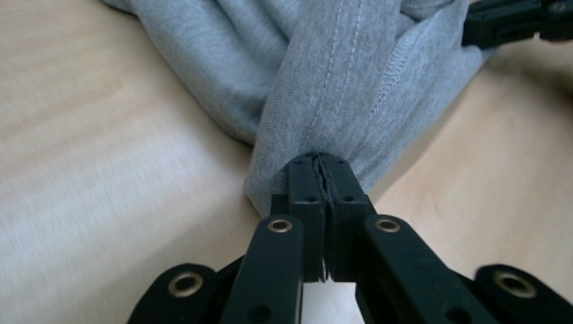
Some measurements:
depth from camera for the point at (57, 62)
Roughly 0.115 m
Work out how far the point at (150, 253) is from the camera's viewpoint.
Roughly 0.097 m
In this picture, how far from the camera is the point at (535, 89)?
Roughly 0.218 m
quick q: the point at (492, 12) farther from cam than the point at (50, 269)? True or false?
True
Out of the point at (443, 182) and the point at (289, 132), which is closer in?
The point at (289, 132)
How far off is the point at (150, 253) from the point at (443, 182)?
Roughly 0.137 m
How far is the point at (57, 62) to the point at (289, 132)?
Roughly 0.099 m
